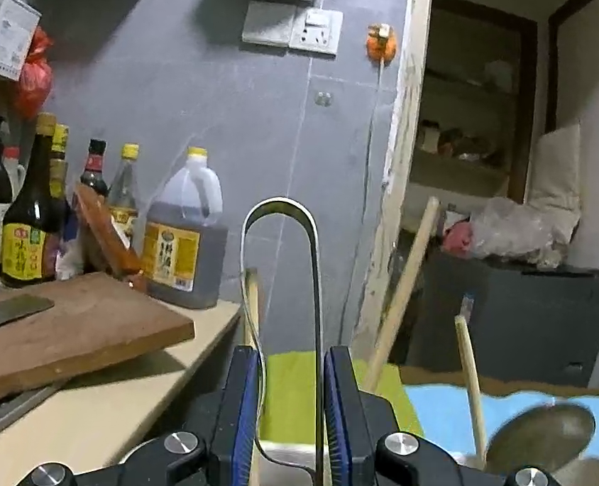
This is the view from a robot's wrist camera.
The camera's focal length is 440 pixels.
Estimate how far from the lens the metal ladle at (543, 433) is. 11.8 cm.
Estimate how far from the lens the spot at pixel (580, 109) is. 146.2 cm.
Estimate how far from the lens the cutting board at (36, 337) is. 36.0 cm.
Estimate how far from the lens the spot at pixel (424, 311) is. 152.4 cm.
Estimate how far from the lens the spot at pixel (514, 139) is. 188.9 cm.
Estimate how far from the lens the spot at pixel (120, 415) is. 32.2 cm.
